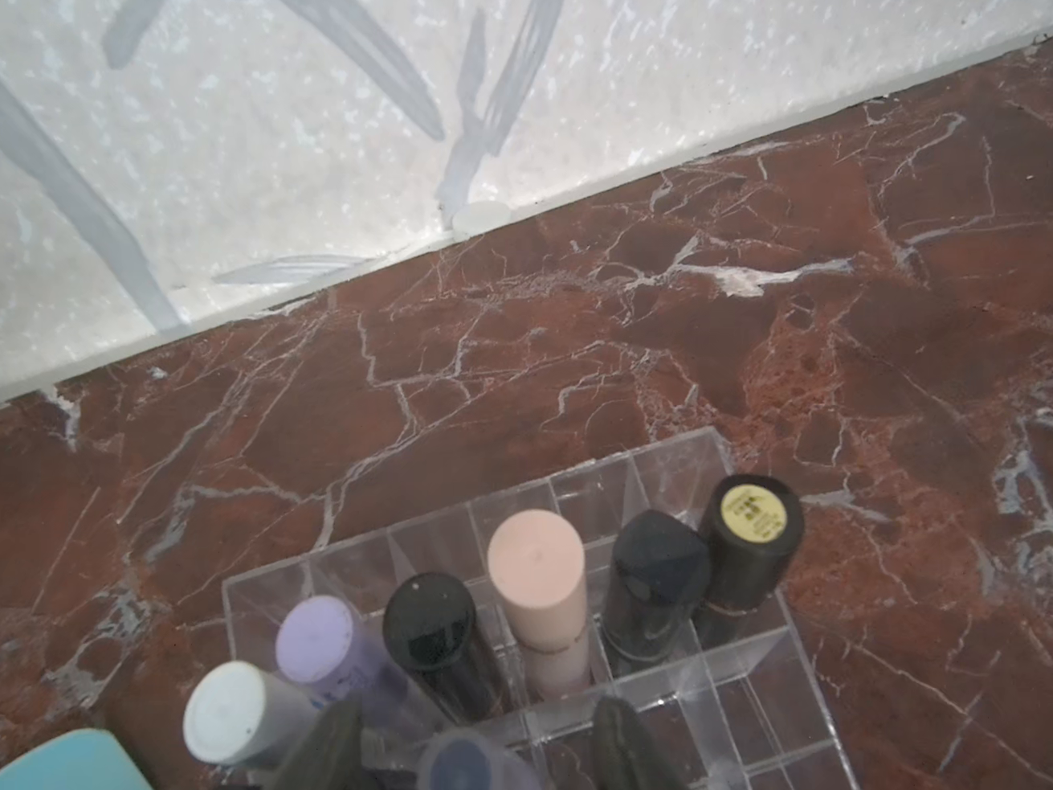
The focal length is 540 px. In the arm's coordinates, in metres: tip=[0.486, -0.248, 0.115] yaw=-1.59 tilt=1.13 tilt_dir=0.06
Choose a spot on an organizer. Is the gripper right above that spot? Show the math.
Organizer: pixel (764, 743)
Going straight down, the gripper lands at: (486, 741)
Error right in the image ≈ 0.076 m
Error up in the image ≈ 0.010 m
Image right, in the arm's axes = (cos(yaw), sin(yaw)) = (cos(-1.59), sin(-1.59)) = (-0.019, -1.000)
Image up, in the arm's axes = (-sin(yaw), cos(yaw)) = (1.000, -0.019)
Move = error right × image right + error up × image up = 0.076 × (-0.019, -1.000) + 0.010 × (1.000, -0.019) = (0.009, -0.076) m
Goal = tip + move = (0.486, -0.248) + (0.009, -0.076) = (0.495, -0.324) m
Distance to move = √(0.009² + (-0.076)²) = 0.077 m
Lined up (within 0.02 m)? 0.077 ≥ 0.02, so no
